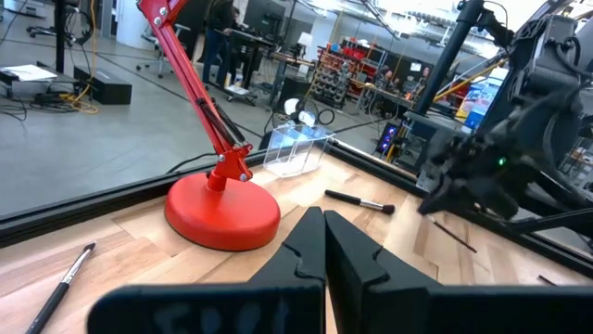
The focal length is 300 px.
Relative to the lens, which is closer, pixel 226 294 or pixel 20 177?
pixel 226 294

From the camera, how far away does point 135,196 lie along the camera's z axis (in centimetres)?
35.1

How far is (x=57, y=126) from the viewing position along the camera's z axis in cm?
194.5

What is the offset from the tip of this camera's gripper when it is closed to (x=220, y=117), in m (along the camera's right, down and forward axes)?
(-0.104, -0.082, 0.251)

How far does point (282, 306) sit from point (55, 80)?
121.42 inches

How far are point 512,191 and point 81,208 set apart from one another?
490 millimetres

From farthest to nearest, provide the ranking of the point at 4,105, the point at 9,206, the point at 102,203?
the point at 4,105 → the point at 9,206 → the point at 102,203

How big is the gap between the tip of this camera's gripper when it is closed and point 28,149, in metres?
2.167

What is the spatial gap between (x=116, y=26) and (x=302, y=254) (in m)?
4.874

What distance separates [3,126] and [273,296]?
8.119ft

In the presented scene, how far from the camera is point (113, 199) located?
0.328 m

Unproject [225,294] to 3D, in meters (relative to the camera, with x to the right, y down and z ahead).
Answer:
(-0.009, 0.015, 0.036)

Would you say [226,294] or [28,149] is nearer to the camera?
[226,294]

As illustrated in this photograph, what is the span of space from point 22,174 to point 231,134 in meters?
1.700

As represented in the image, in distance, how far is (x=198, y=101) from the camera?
0.349 meters

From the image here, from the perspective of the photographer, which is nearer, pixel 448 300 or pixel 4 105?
pixel 448 300

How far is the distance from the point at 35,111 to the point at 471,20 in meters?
2.574

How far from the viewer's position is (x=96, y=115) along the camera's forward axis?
2.205 metres

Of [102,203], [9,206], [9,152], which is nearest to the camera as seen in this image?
[102,203]

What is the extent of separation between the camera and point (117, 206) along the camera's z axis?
334mm

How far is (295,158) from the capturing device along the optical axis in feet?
1.738

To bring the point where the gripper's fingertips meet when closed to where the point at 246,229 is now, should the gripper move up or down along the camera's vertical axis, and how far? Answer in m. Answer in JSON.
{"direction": "down", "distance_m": 0.046}

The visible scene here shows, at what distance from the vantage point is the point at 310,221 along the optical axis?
0.094 m

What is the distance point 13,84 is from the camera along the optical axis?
2.153 meters

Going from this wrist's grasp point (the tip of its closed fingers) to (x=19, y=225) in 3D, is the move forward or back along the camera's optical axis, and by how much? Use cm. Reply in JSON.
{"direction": "forward", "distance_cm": 14.9}

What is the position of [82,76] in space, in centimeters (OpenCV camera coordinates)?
(-183.9, -78.9, 251.0)

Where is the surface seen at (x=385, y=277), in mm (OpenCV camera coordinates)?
(18, 22, 61)
